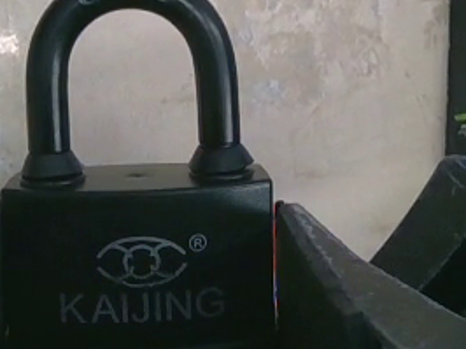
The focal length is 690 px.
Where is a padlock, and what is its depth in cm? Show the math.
Location: (139, 267)
Endpoints: (2, 200), (272, 200)
Apparent size = 272 - 2 = 270 px
Real size: about 5.1 cm
Depth = focal length * real size / apparent size = 690 * 5.1 / 270 = 13.0 cm
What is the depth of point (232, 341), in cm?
12.7
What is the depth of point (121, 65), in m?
0.309
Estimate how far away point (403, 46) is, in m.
0.451
